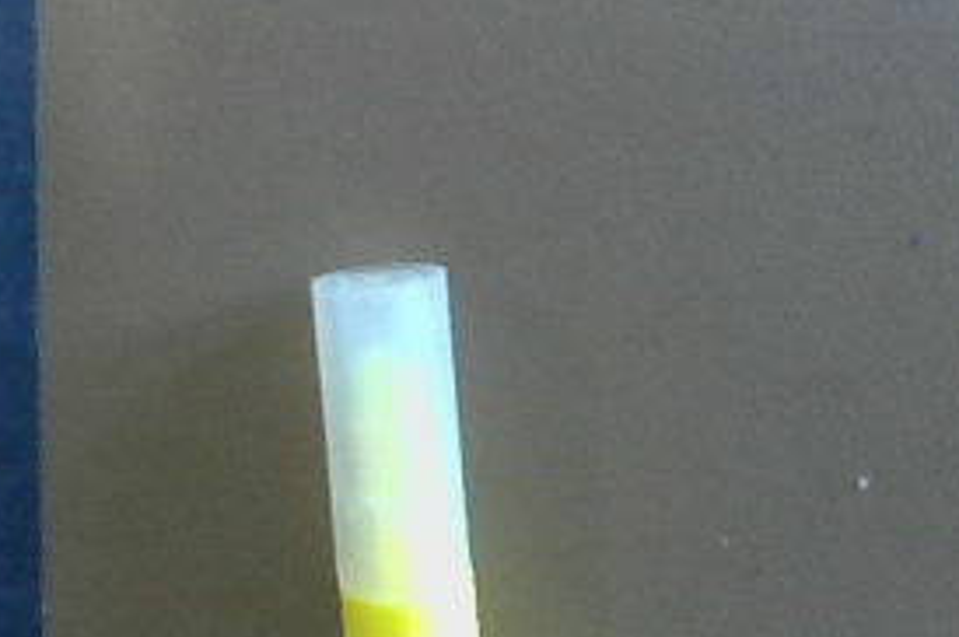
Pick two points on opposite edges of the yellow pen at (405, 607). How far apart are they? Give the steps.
Physical size: about 1.5 cm
Endpoints: (341, 613), (473, 602)
Size in pixels = sqrt((473 - 341)^2 + (613 - 602)^2) = 132 px
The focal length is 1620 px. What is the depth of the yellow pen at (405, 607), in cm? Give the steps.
Depth = focal length * physical size / size in pixels = 1620 * 1.5 / 132 = 18.4 cm
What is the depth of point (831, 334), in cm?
19.4
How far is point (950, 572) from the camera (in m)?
0.20
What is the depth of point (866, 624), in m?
0.20
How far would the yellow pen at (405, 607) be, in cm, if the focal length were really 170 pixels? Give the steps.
Depth = focal length * physical size / size in pixels = 170 * 1.5 / 132 = 1.9 cm
